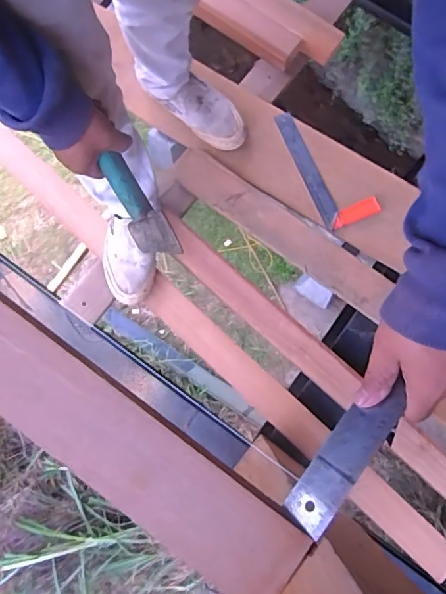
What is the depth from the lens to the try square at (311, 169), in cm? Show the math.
Edge pixels: (284, 112), (343, 227)
Actual size across the view ≈ 28.9 cm
Apparent size = √((343 − 284)² + (227 − 112)²) = 129 px
Focal length ≈ 480 px
Depth = focal length × actual size ÷ apparent size = 480 × 28.9 ÷ 129 = 107.5 cm
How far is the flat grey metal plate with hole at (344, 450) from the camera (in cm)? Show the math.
Edge pixels: (399, 377), (299, 526)
Actual size across the view ≈ 14.1 cm
Apparent size = √((399 − 299)² + (526 − 377)²) = 179 px
Depth = focal length × actual size ÷ apparent size = 480 × 14.1 ÷ 179 = 37.8 cm
